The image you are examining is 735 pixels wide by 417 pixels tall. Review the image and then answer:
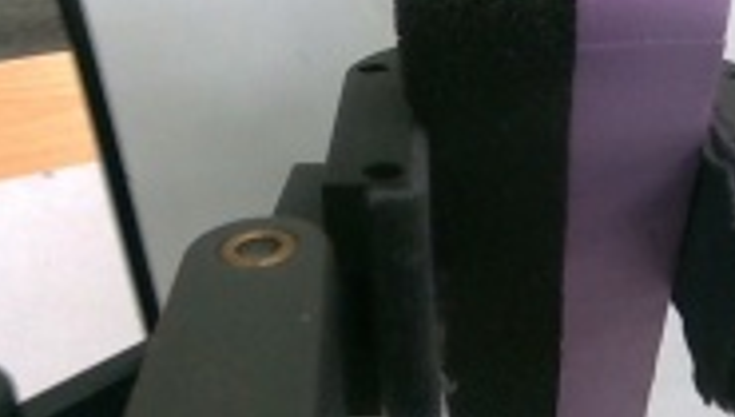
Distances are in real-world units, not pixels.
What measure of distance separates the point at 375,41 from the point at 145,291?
64 mm

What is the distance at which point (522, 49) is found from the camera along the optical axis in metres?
0.085

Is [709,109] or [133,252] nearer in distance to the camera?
[709,109]

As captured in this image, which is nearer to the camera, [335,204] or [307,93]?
[335,204]

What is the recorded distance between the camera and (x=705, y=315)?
0.094 meters

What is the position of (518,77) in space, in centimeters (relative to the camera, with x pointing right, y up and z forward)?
(1.6, 1.3, 8.7)

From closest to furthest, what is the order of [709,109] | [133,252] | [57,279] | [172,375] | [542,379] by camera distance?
[172,375] < [709,109] < [542,379] < [133,252] < [57,279]

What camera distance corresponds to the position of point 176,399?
0.064m

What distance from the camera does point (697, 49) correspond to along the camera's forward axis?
8.3cm

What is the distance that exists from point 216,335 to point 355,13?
0.361 ft

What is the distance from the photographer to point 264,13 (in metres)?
0.163

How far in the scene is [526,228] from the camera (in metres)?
0.099

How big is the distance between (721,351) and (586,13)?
40mm

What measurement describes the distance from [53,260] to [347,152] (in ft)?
0.976

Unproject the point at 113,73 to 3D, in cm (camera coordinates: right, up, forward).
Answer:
(-4.3, 2.4, 15.6)

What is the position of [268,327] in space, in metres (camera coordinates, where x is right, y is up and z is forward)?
(-0.008, -0.010, 0.071)

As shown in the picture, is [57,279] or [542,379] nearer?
[542,379]

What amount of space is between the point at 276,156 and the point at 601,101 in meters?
0.091

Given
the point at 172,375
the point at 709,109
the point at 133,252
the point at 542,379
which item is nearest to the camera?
the point at 172,375

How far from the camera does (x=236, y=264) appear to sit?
80 mm

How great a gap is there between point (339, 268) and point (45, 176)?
328mm

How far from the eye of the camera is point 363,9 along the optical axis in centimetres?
16.9

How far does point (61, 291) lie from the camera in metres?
0.349
